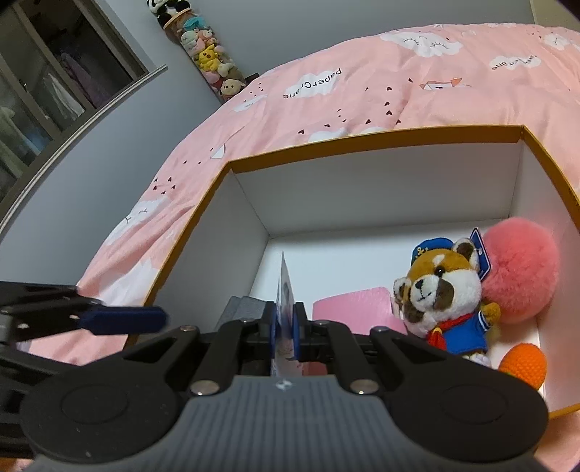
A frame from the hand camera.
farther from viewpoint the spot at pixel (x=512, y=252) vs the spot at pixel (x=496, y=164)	spot at pixel (x=496, y=164)
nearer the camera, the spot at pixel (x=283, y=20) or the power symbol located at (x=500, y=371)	not in the image
